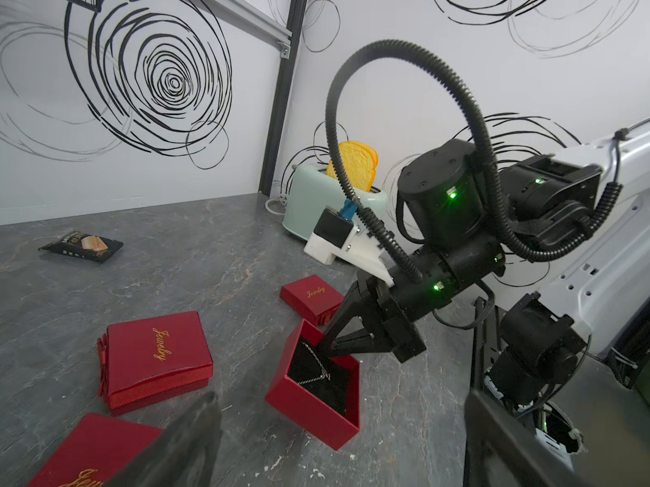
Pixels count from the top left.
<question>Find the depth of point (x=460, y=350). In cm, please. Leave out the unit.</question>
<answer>47.7</answer>
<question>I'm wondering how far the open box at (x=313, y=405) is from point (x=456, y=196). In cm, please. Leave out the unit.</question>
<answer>19.2</answer>
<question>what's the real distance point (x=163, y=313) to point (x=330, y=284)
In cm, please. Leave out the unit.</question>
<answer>28.4</answer>
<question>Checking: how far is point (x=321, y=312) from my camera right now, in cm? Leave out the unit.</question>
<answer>43.5</answer>
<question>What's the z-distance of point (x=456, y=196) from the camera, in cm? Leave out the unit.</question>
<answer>19.8</answer>
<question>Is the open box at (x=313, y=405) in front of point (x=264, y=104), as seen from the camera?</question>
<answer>yes</answer>
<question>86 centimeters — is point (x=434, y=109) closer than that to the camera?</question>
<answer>yes</answer>
